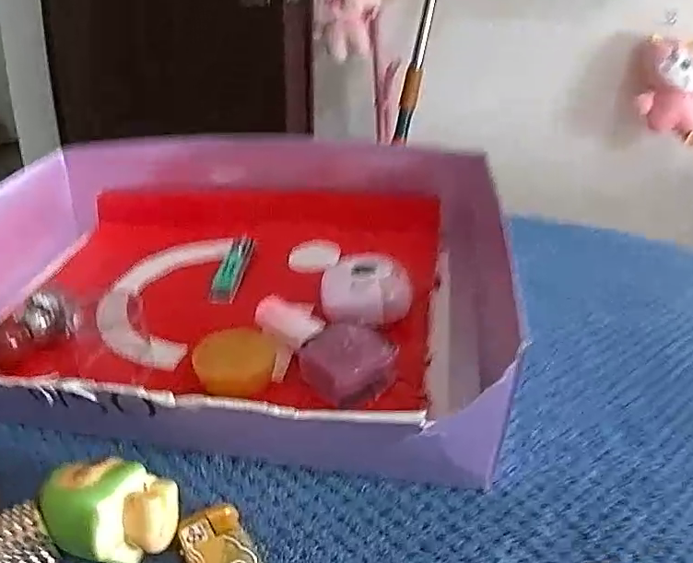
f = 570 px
Input: Estimate the camera's range to the surface at (528, 278). [inches]
Output: It's about 14.1 in away.
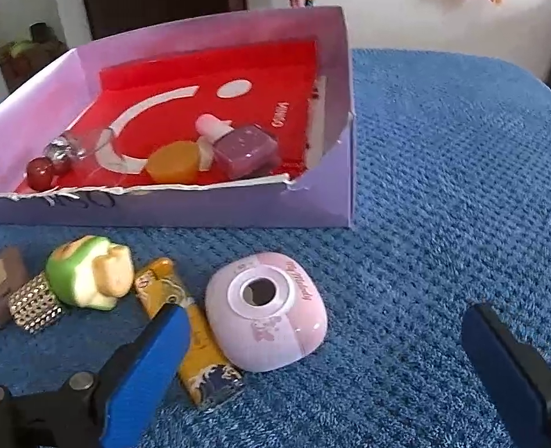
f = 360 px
Input: Estimate the camera's range to the surface at (544, 16). [inches]
Output: It's about 34.8 in away.
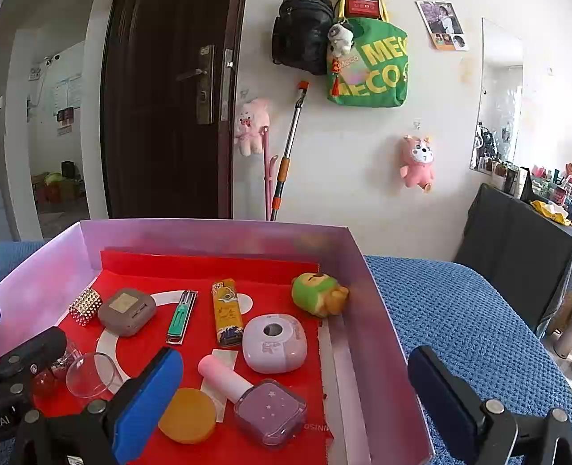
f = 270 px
Input: Estimate the camera's range to the surface at (357, 305). [inches]
Output: It's about 7.7 in away.
